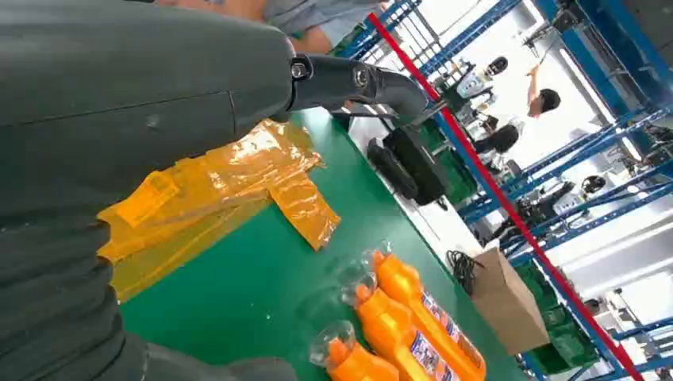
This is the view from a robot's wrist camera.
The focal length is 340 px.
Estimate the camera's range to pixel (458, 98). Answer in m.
3.571 m
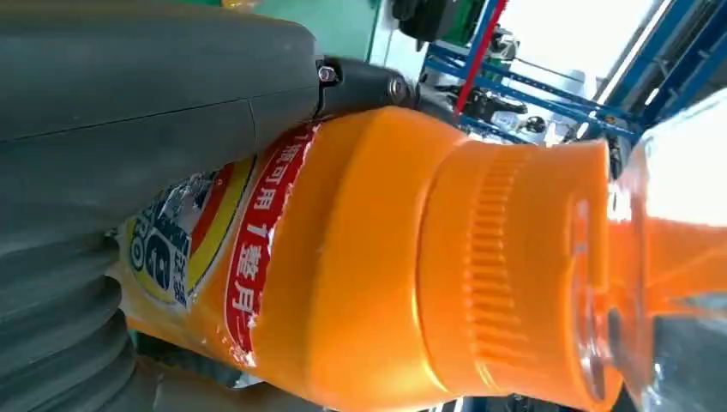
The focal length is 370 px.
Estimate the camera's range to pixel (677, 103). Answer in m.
1.922 m
